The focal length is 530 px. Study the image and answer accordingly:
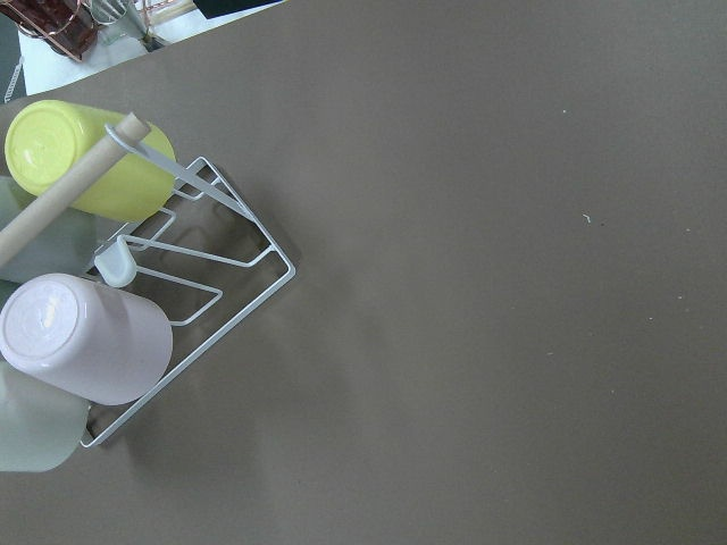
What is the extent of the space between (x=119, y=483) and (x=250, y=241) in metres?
0.228

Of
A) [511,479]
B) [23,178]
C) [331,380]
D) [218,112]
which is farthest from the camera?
[218,112]

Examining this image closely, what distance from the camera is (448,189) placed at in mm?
420

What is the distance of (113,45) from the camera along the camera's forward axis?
0.600 m

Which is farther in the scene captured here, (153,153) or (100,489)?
(100,489)

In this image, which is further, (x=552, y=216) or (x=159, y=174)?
(x=552, y=216)

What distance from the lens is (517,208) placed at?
408 millimetres

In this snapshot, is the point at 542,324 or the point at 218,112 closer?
the point at 542,324

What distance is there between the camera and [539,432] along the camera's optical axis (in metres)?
0.383

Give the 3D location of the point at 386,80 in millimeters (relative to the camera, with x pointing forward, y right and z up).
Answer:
(442, 19, 164)

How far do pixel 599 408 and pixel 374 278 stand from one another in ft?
0.623

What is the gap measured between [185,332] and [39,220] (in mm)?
178

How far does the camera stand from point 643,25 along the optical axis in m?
0.409

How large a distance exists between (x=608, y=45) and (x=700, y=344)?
237mm

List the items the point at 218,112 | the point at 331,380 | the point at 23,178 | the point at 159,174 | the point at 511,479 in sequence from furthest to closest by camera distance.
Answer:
the point at 218,112
the point at 331,380
the point at 511,479
the point at 159,174
the point at 23,178

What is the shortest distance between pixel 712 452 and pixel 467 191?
252 millimetres

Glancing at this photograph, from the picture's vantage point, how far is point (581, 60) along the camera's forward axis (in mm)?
415

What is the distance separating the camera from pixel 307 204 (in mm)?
440

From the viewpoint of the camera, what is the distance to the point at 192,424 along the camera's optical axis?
0.433m

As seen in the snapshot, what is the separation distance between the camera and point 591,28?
0.417 metres

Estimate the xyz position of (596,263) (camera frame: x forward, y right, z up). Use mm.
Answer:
(392, 173, 9)

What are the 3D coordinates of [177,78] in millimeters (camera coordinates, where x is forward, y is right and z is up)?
(479, -169, 179)

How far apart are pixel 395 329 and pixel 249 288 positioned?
12.6cm
